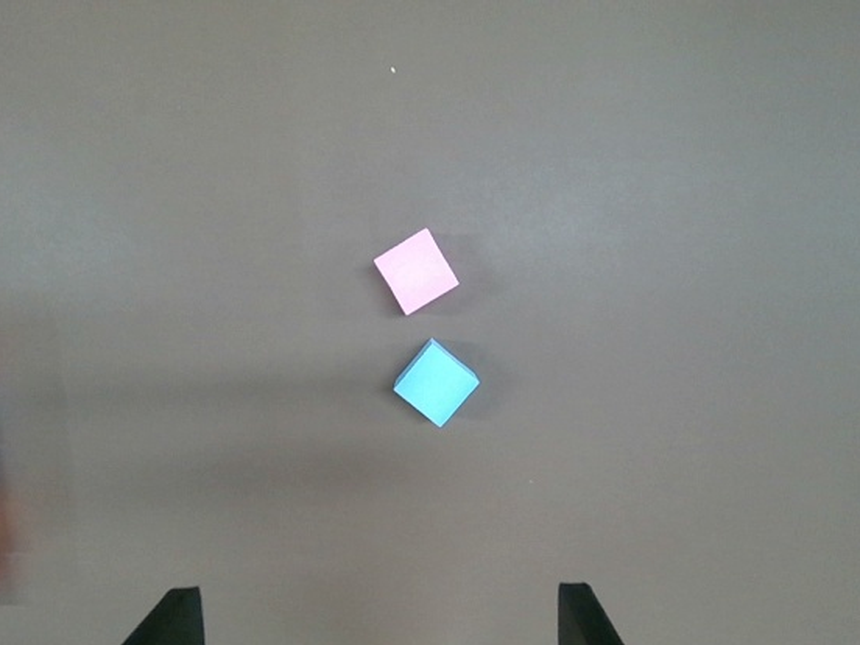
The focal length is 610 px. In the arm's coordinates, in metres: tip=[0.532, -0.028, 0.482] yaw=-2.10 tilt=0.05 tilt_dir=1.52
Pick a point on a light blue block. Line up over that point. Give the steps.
Light blue block: at (433, 382)
Where the gripper would land: (423, 377)
Error right in the picture ≈ 0.010 m
Error up in the picture ≈ -0.005 m
Picture right, in the arm's axes = (cos(yaw), sin(yaw)) = (cos(-2.10), sin(-2.10)) = (-0.505, -0.863)
Picture up, in the arm's axes = (-sin(yaw), cos(yaw)) = (0.863, -0.505)
Move = error right * picture right + error up * picture up = 0.010 * (-0.505, -0.863) + (-0.005) * (0.863, -0.505) = (-0.009, -0.006) m
New position = tip + move = (0.532, -0.028) + (-0.009, -0.006) = (0.523, -0.034) m
Length of the move = sqrt((-0.009)^2 + (-0.006)^2) = 0.011 m
Already lined up (within 0.02 m)? 0.011 < 0.02, so yes
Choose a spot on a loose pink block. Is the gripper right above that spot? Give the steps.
Loose pink block: at (418, 270)
Where the gripper would land: (423, 377)
Error right in the picture ≈ -0.005 m
Error up in the picture ≈ 0.103 m
Picture right, in the arm's axes = (cos(yaw), sin(yaw)) = (cos(-2.10), sin(-2.10)) = (-0.505, -0.863)
Picture up, in the arm's axes = (-sin(yaw), cos(yaw)) = (0.863, -0.505)
Move = error right * picture right + error up * picture up = -0.005 * (-0.505, -0.863) + 0.103 * (0.863, -0.505) = (0.091, -0.048) m
New position = tip + move = (0.532, -0.028) + (0.091, -0.048) = (0.623, -0.076) m
Length of the move = sqrt(0.091^2 + (-0.048)^2) = 0.103 m
Lined up (within 0.02 m)? 0.103 >= 0.02, so no
